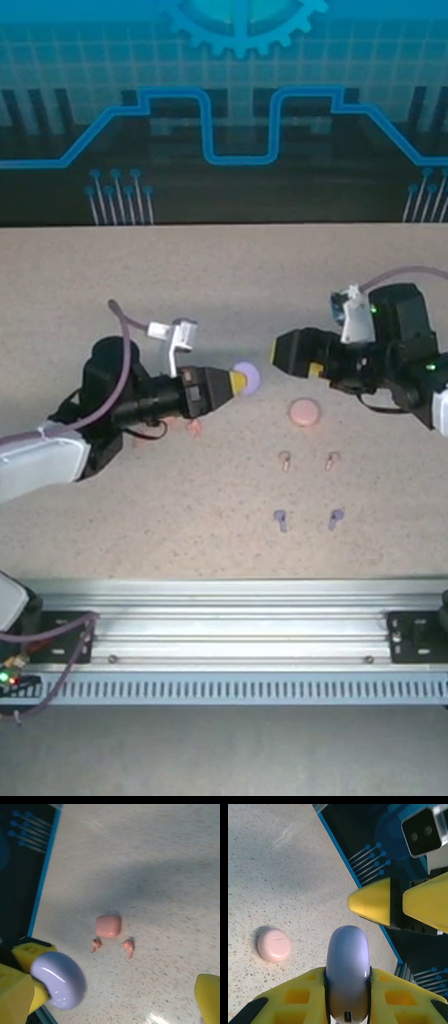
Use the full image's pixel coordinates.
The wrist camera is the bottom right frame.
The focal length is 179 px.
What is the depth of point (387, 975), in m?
0.079
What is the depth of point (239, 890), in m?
0.263
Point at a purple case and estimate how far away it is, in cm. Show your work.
Location: (347, 960)
Opposite edges: (326, 973), (369, 975)
Apparent size = √((369 - 326)² + (975 - 973)²) = 43 px
Real size ≈ 1.9 cm
Distance from the camera = focal length · real size / apparent size = 179 · 1.9 / 43 = 7.9 cm
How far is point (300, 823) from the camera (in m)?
0.516
